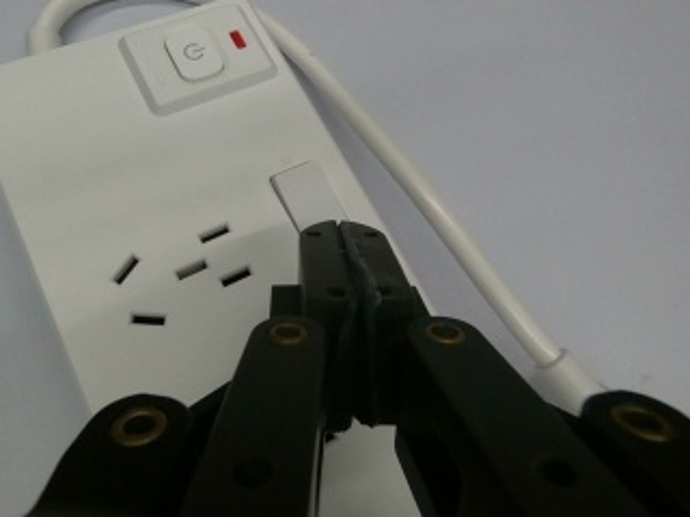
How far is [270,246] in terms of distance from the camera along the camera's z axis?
120 millimetres

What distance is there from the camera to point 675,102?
0.20m

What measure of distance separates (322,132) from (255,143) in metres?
0.02

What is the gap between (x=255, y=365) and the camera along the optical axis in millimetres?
65

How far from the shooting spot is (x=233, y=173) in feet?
0.41

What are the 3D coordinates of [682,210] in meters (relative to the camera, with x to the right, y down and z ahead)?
(0.125, -0.018, 0.184)

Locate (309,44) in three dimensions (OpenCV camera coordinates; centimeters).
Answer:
(-1.4, -8.0, 17.4)

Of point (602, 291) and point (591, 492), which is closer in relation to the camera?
point (591, 492)

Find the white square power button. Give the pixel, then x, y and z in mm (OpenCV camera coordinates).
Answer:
[192,61], at (-43, -56, 130)

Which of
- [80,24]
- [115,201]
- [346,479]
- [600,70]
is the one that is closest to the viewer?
[346,479]

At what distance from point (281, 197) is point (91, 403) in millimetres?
68

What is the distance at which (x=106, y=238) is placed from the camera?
11.2 cm

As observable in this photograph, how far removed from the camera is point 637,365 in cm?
15.9

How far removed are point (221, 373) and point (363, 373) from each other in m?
0.04

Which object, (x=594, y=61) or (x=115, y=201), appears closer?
(x=115, y=201)

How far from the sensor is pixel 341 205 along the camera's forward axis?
12.7cm

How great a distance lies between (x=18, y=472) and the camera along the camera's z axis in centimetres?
11.2

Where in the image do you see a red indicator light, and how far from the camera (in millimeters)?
(240, 42), 136 millimeters

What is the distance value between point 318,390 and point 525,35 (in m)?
0.19
